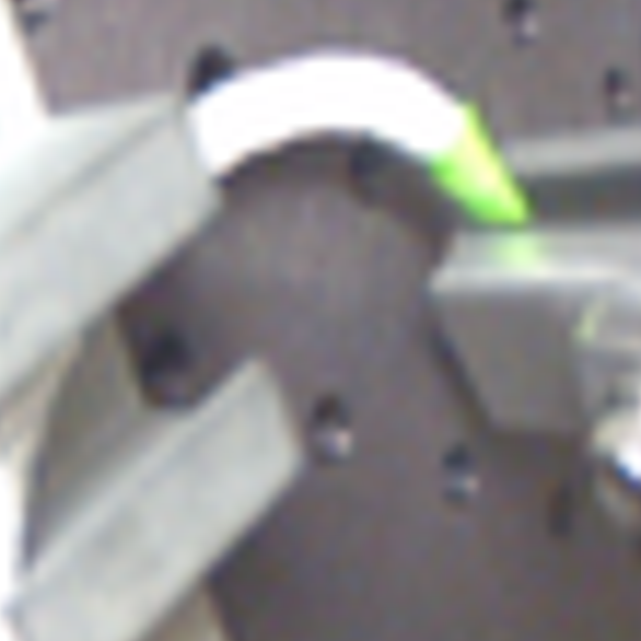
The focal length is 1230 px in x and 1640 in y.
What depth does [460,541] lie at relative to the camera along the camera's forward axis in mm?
163

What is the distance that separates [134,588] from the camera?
0.096 m

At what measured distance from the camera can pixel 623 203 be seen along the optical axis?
0.134 metres

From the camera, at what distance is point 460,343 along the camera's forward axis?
0.482 feet

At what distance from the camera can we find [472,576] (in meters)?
0.165

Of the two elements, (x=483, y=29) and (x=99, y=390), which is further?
(x=483, y=29)

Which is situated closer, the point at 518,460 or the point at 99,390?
the point at 99,390

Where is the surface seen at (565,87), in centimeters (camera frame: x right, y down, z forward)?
(3.6, -2.6, 17.7)

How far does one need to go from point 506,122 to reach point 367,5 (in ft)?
0.093

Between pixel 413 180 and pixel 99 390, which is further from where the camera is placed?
pixel 413 180

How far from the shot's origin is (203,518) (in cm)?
10.1

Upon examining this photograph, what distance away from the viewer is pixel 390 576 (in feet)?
0.507

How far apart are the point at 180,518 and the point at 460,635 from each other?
7.4 cm

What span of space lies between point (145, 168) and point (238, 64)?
4.3cm

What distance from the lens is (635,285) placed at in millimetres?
115

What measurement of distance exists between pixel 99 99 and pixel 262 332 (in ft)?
0.094

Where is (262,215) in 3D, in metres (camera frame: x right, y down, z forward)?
(-0.007, -0.009, 0.139)

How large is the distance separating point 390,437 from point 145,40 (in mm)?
50

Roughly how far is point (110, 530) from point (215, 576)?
42mm

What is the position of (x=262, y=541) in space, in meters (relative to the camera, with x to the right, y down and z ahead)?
(-0.007, 0.019, 0.140)

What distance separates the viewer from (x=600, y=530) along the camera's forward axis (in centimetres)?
18.5
